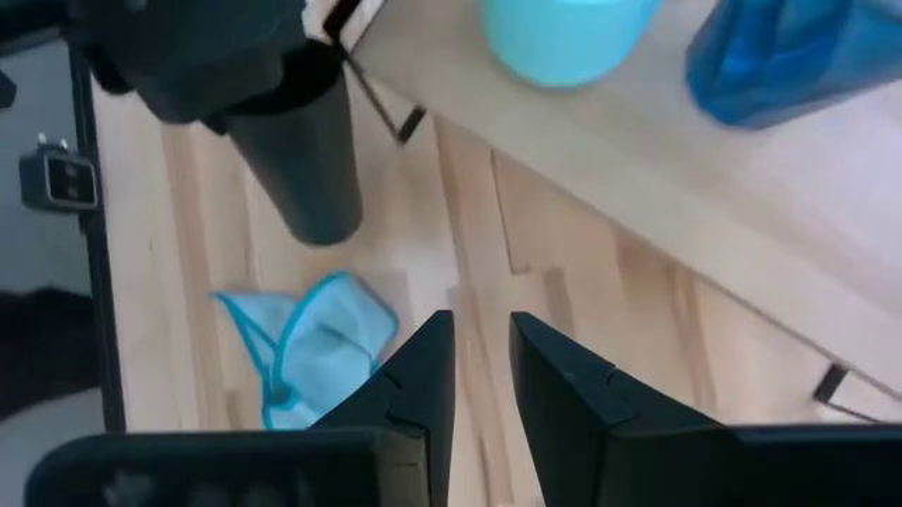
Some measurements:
To switch this shot from landscape to portrait, suppose you rotate it a quarter turn to the right, clockwise. Would the teal mug then sit above or below the black cup?
[a] below [b] above
Answer: [a]
If the image were rotated 180 degrees, which side would the black cup be on, right or left?
[a] right [b] left
Answer: [a]
